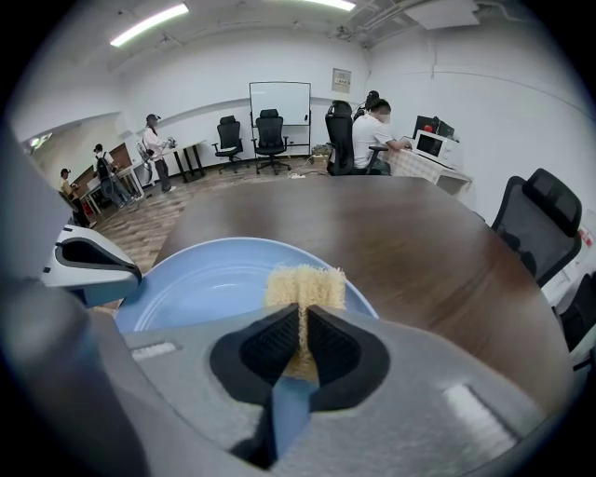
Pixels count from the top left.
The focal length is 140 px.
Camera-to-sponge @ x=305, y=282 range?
about 11.8 cm

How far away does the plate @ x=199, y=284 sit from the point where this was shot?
about 13.3 cm

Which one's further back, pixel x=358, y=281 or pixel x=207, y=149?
pixel x=207, y=149

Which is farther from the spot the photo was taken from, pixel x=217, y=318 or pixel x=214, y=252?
pixel x=214, y=252

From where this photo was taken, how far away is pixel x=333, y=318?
about 7.7 cm

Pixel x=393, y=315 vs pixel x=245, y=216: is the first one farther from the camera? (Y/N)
N

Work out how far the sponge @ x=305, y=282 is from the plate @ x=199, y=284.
about 12.0 cm

